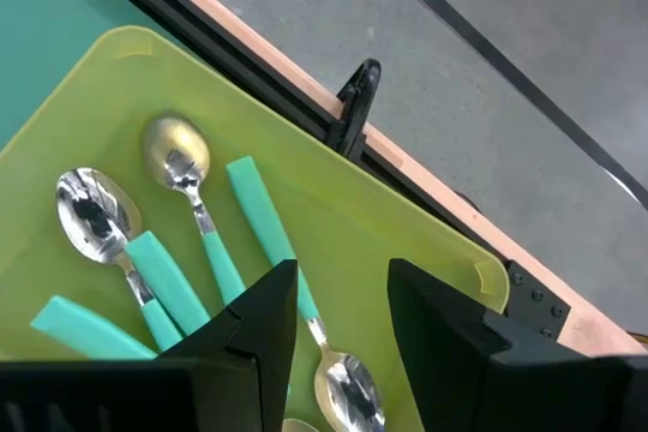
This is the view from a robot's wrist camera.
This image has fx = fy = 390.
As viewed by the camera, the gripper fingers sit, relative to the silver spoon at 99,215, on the right.
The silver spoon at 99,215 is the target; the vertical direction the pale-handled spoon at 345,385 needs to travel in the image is up.
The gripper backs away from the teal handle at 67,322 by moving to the right.
